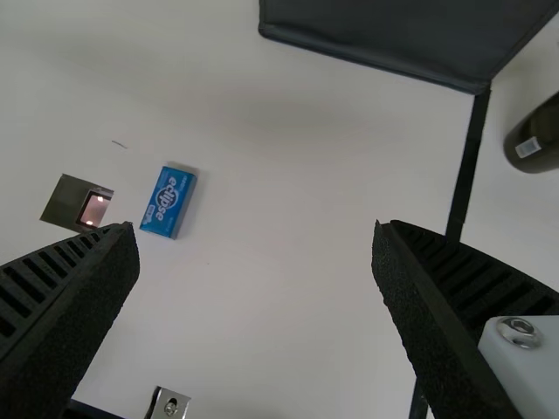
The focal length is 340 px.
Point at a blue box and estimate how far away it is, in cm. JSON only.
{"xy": [173, 189], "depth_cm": 38.8}
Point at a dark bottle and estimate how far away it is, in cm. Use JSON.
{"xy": [533, 143], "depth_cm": 36.2}
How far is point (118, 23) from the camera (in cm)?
46.6
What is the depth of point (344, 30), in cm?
40.8
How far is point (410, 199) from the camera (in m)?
0.40
